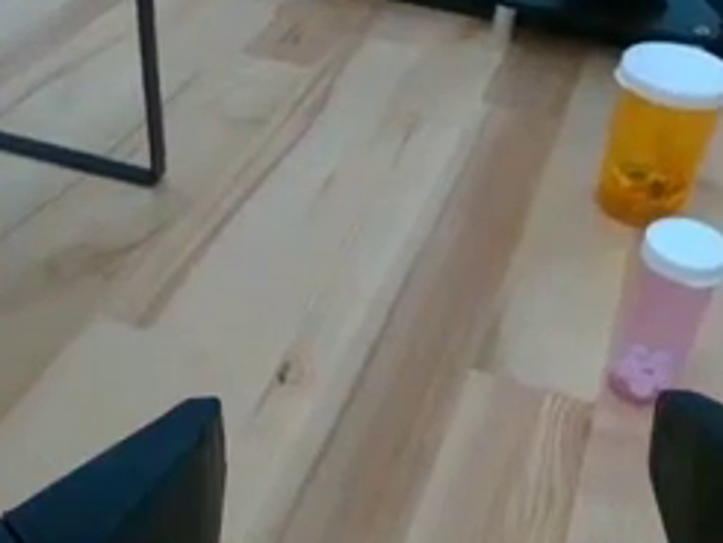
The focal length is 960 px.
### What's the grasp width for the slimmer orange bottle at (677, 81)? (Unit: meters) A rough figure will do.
Somewhere near 0.04 m.

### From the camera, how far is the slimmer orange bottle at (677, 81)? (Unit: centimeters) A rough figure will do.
The camera is 38 cm from the slimmer orange bottle at (677, 81).

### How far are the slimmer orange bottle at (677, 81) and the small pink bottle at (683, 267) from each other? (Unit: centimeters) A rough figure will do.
approx 12 cm

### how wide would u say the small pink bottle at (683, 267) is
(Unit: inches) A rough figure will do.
Roughly 1 in.

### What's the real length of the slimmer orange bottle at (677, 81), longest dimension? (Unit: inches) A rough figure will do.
3 in.

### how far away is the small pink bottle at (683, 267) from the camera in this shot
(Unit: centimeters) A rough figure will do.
The camera is 29 cm from the small pink bottle at (683, 267).

